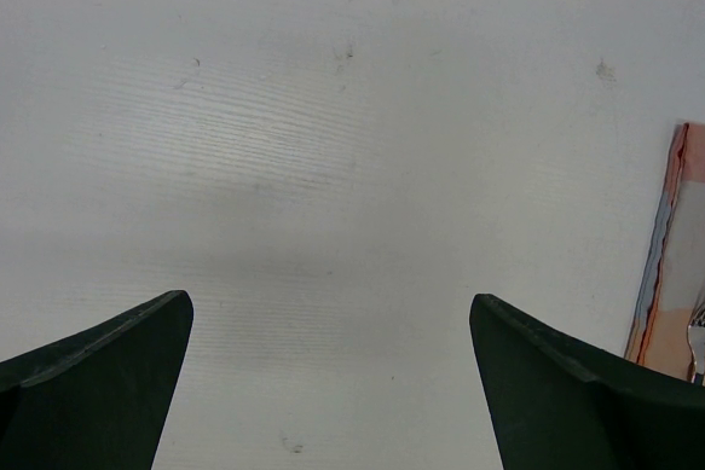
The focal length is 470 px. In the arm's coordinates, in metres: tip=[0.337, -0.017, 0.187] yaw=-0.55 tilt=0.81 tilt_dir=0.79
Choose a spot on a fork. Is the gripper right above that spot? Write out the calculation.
Fork: pixel (704, 315)
Spot straight below the gripper: (279, 248)
Gap right in the picture ≈ 0.352 m
Gap up in the picture ≈ -0.061 m
Picture right, in the arm's axes = (cos(yaw), sin(yaw)) = (cos(-0.55), sin(-0.55)) = (0.853, -0.523)
Picture up, in the arm's axes = (-sin(yaw), cos(yaw)) = (0.523, 0.853)
Move = gap right × picture right + gap up × picture up = 0.352 × (0.853, -0.523) + (-0.061) × (0.523, 0.853) = (0.268, -0.236) m
Goal = tip + move = (0.337, -0.017) + (0.268, -0.236) = (0.605, -0.253) m
Length of the move = √(0.268² + (-0.236)²) = 0.357 m
Lined up (within 0.02 m)? 0.357 ≥ 0.02, so no
